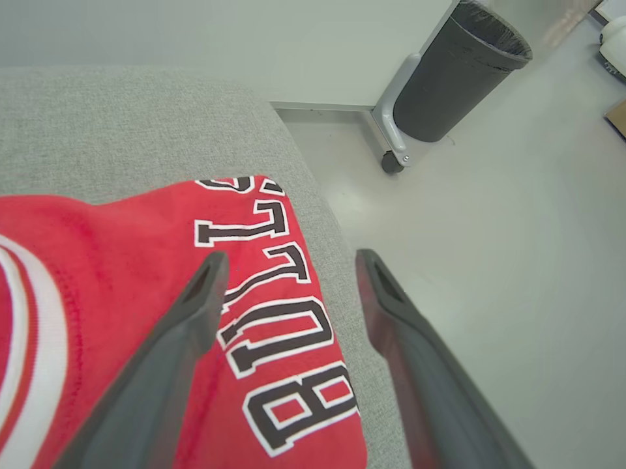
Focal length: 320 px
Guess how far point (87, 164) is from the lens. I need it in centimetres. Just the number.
21.5
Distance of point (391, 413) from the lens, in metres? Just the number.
0.205
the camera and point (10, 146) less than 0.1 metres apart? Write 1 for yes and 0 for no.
0
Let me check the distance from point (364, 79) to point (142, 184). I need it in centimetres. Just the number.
74.3
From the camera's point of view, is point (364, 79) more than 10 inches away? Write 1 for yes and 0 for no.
1
